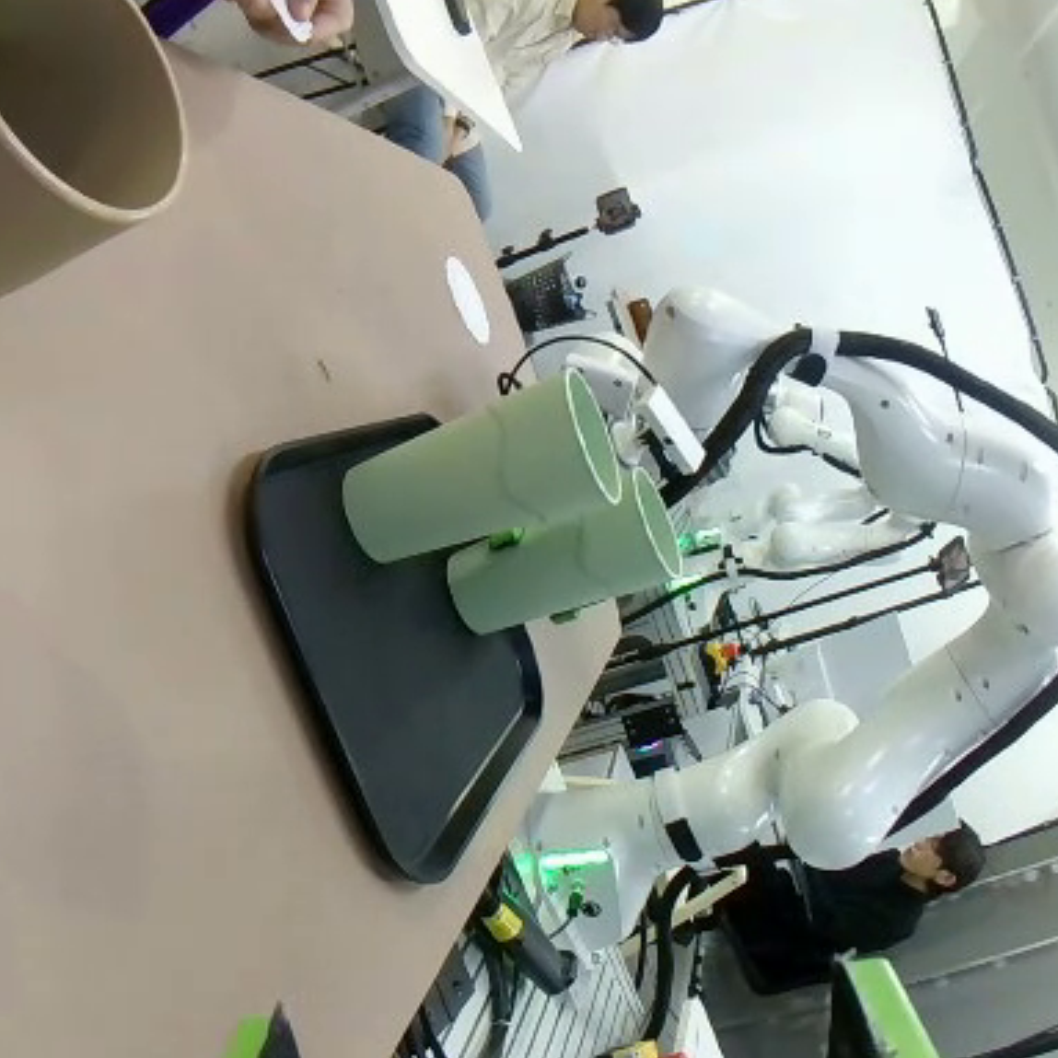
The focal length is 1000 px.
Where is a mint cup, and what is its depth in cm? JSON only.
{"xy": [531, 462], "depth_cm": 54.7}
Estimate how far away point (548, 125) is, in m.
3.12
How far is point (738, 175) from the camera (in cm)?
316.9
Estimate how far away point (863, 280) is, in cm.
327.3
